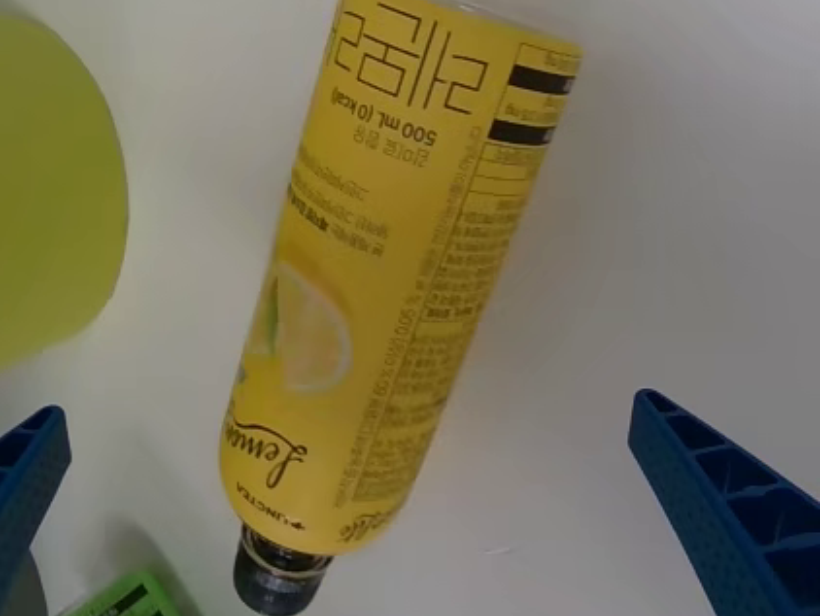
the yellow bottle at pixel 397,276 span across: 59 millimetres
